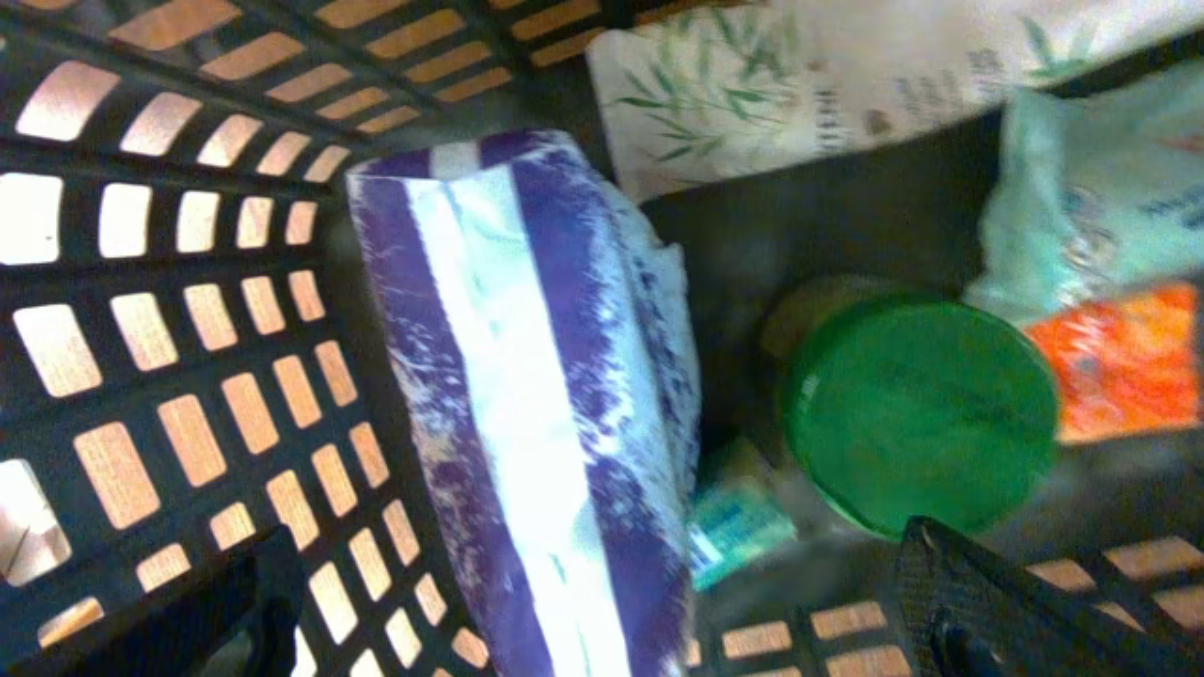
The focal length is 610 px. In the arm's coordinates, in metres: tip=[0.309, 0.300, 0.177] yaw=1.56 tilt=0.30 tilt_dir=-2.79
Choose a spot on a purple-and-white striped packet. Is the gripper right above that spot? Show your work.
Purple-and-white striped packet: pixel (537, 414)
Going straight down, the gripper lands at: (619, 461)
Offset right in the picture ≈ -0.018 m
Offset up in the picture ≈ 0.011 m
Picture right, in the arm's axes = (cos(yaw), sin(yaw)) = (cos(1.56), sin(1.56)) = (0.011, 1.000)
Picture up, in the arm's axes = (-sin(yaw), cos(yaw)) = (-1.000, 0.011)
Move = offset right · picture right + offset up · picture up = -0.018 · (0.011, 1.000) + 0.011 · (-1.000, 0.011) = (-0.011, -0.018) m
New position = tip + move = (0.309, 0.300) + (-0.011, -0.018) = (0.298, 0.282) m
Length of the move = √((-0.011)² + (-0.018)²) = 0.021 m
Lined up (within 0.02 m)? 0.021 ≥ 0.02, so no
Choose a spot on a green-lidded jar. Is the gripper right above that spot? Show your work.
Green-lidded jar: pixel (920, 418)
Going straight down, the gripper lands at: (619, 461)
Offset right in the picture ≈ 0.076 m
Offset up in the picture ≈ 0.003 m
Picture right, in the arm's axes = (cos(yaw), sin(yaw)) = (cos(1.56), sin(1.56)) = (0.011, 1.000)
Picture up, in the arm's axes = (-sin(yaw), cos(yaw)) = (-1.000, 0.011)
Move = offset right · picture right + offset up · picture up = 0.076 · (0.011, 1.000) + 0.003 · (-1.000, 0.011) = (-0.002, 0.076) m
New position = tip + move = (0.309, 0.300) + (-0.002, 0.076) = (0.307, 0.376) m
Length of the move = √((-0.002)² + 0.076²) = 0.076 m
Lined up (within 0.02 m)? 0.076 ≥ 0.02, so no
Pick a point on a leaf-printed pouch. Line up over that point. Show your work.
Leaf-printed pouch: pixel (828, 85)
Going straight down, the gripper lands at: (619, 461)
Offset right in the picture ≈ 0.055 m
Offset up in the picture ≈ 0.094 m
Picture right, in the arm's axes = (cos(yaw), sin(yaw)) = (cos(1.56), sin(1.56)) = (0.011, 1.000)
Picture up, in the arm's axes = (-sin(yaw), cos(yaw)) = (-1.000, 0.011)
Move = offset right · picture right + offset up · picture up = 0.055 · (0.011, 1.000) + 0.094 · (-1.000, 0.011) = (-0.093, 0.056) m
New position = tip + move = (0.309, 0.300) + (-0.093, 0.056) = (0.216, 0.356) m
Length of the move = √((-0.093)² + 0.056²) = 0.109 m
Lined up to begin with (within 0.02 m)? 0.109 ≥ 0.02, so no
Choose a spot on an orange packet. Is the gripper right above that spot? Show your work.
Orange packet: pixel (1127, 358)
Going straight down, the gripper lands at: (619, 461)
Offset right in the picture ≈ 0.164 m
Offset up in the picture ≈ 0.010 m
Picture right, in the arm's axes = (cos(yaw), sin(yaw)) = (cos(1.56), sin(1.56)) = (0.011, 1.000)
Picture up, in the arm's axes = (-sin(yaw), cos(yaw)) = (-1.000, 0.011)
Move = offset right · picture right + offset up · picture up = 0.164 · (0.011, 1.000) + 0.010 · (-1.000, 0.011) = (-0.008, 0.164) m
New position = tip + move = (0.309, 0.300) + (-0.008, 0.164) = (0.301, 0.464) m
Length of the move = √((-0.008)² + 0.164²) = 0.164 m
Lined up (within 0.02 m)? 0.164 ≥ 0.02, so no
